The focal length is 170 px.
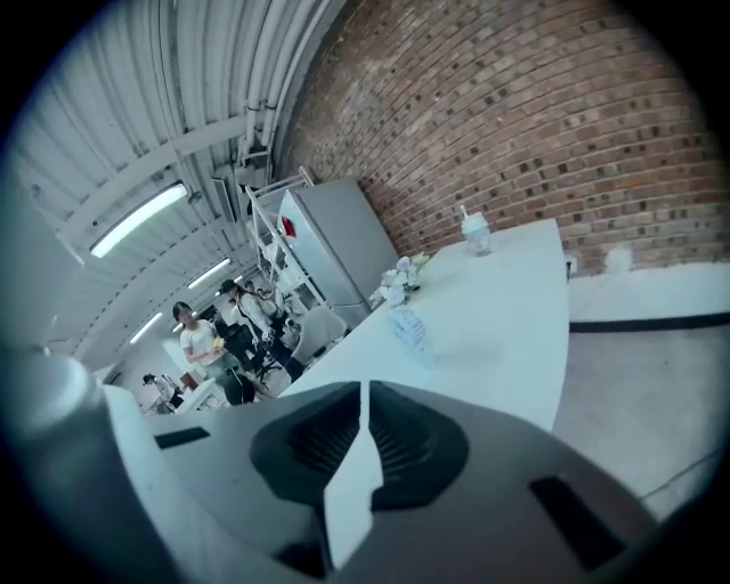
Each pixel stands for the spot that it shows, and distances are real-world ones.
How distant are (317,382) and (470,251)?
2.570ft

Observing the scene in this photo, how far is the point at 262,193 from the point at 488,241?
1745 mm

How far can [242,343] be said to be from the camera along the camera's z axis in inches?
91.80

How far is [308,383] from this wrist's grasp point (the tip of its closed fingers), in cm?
46.4

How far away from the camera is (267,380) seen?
8.333 feet

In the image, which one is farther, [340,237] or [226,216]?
[226,216]

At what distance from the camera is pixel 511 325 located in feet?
0.894

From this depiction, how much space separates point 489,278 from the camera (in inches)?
17.35

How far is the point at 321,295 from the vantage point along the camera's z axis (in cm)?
152.8

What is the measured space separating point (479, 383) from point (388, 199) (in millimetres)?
1264

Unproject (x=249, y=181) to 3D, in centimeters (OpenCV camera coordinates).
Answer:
(-150.6, -144.8, 173.6)

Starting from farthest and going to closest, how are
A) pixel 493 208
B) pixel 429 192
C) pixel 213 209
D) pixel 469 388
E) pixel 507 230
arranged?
1. pixel 213 209
2. pixel 429 192
3. pixel 493 208
4. pixel 507 230
5. pixel 469 388

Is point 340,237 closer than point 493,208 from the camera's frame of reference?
No

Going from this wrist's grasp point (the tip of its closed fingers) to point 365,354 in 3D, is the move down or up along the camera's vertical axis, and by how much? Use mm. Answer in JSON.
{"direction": "down", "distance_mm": 115}

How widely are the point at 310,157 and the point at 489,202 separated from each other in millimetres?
1614

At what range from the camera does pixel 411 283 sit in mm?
567

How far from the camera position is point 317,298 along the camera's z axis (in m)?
1.523

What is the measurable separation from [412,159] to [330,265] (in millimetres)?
838

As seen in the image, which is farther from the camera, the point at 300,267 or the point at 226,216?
the point at 226,216

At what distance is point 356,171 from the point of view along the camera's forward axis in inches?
46.93

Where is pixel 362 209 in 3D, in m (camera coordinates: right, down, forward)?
(-0.030, -0.626, 1.191)

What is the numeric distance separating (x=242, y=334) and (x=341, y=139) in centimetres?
286.4

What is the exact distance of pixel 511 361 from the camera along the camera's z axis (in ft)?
0.718

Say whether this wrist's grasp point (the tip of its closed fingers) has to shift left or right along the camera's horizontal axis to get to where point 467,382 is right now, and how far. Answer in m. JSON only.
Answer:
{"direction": "right", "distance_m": 0.171}

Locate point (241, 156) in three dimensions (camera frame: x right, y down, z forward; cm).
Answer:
(-145.7, -160.4, 142.4)

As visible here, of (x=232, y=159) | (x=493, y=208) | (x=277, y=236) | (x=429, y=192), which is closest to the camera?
(x=493, y=208)

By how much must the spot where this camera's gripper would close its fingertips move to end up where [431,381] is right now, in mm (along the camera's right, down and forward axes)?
(126, 105, 175)
